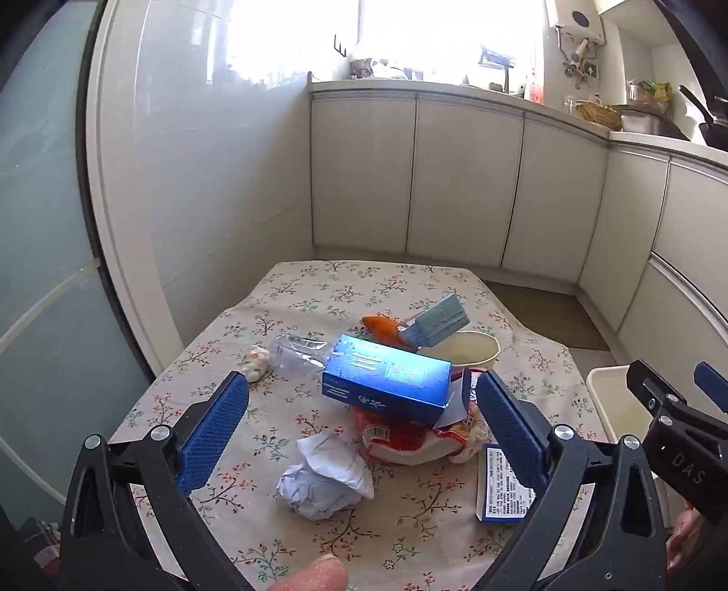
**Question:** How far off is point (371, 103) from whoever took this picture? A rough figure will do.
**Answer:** 0.84 m.

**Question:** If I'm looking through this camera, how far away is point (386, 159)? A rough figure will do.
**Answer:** 0.94 m.

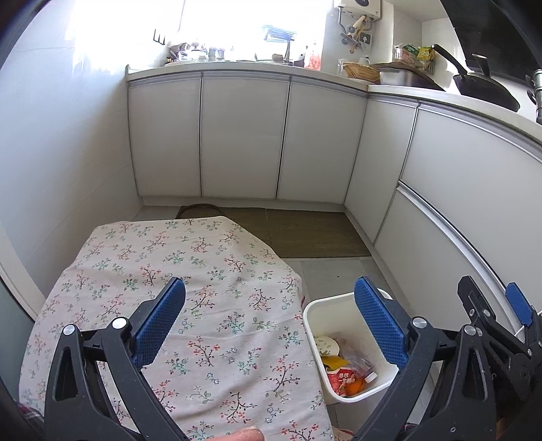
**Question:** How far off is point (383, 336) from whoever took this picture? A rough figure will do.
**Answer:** 0.07 m.

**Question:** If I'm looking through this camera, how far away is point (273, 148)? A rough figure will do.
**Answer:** 0.97 m.

